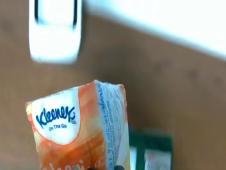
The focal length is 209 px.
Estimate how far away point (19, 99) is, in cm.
37.7
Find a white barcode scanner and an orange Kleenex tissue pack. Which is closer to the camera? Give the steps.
White barcode scanner: at (55, 26), depth ≈ 35.8 cm
Orange Kleenex tissue pack: at (77, 148), depth ≈ 9.6 cm
Depths: 9.6 < 35.8
Answer: orange Kleenex tissue pack
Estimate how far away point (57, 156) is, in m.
0.102
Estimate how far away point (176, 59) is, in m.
0.496
